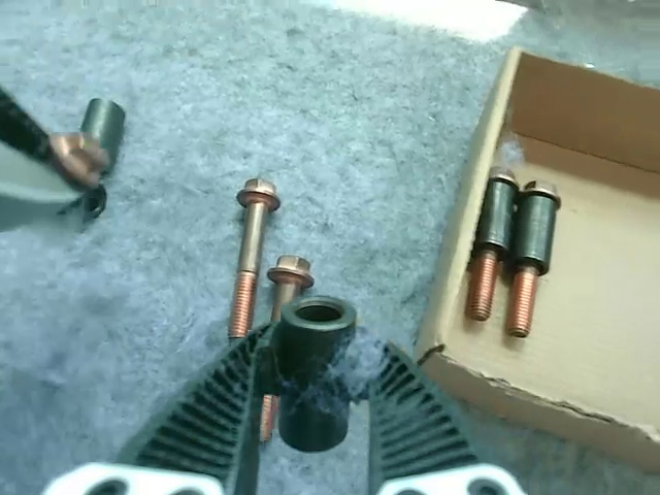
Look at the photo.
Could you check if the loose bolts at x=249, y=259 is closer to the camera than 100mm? no
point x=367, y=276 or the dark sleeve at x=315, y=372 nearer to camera The dark sleeve at x=315, y=372, it seems.
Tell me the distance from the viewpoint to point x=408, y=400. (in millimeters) The camera is 97mm from point x=408, y=400.
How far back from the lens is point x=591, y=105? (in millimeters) Roughly 227mm from the viewpoint.
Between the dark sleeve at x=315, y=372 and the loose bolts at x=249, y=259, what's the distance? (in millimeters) Best guess: 106mm.
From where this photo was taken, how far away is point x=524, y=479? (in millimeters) Close to 177mm.
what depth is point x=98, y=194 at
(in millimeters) I'd estimate 217mm.
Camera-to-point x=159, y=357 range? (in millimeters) It's roughly 192mm from the lens.
